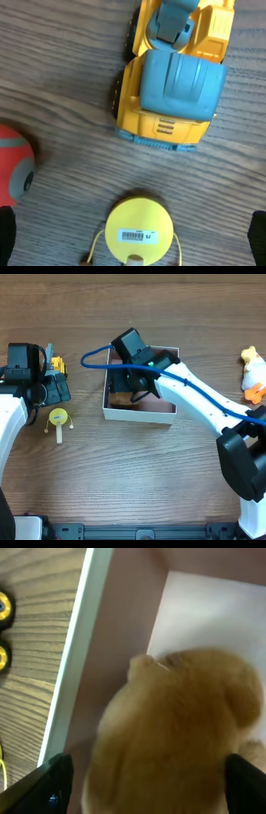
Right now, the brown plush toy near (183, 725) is 2 cm from the gripper tips.
